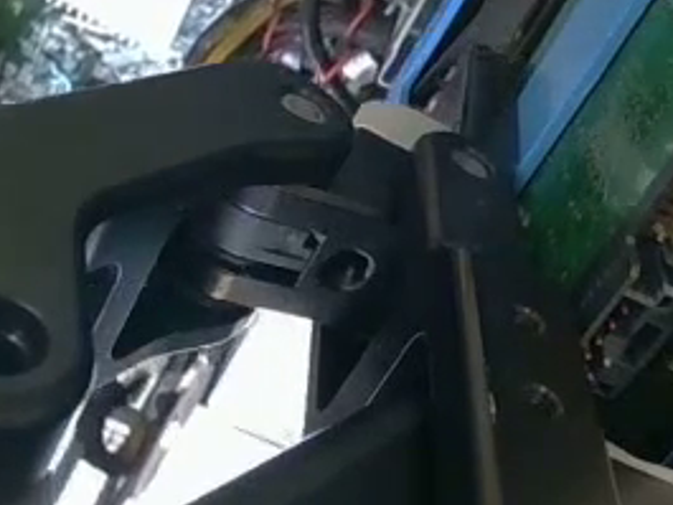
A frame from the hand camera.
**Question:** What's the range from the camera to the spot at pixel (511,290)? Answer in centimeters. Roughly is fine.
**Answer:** Approximately 9 centimeters.

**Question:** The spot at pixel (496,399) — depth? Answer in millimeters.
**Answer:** 81 millimeters from the camera.

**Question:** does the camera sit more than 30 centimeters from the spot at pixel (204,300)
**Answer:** nope

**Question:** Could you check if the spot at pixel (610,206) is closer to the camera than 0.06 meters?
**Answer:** nope

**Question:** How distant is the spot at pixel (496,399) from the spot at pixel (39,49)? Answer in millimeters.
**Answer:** Somewhere around 344 millimeters.

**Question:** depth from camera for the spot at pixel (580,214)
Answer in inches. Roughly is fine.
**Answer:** I'd say 4 inches.

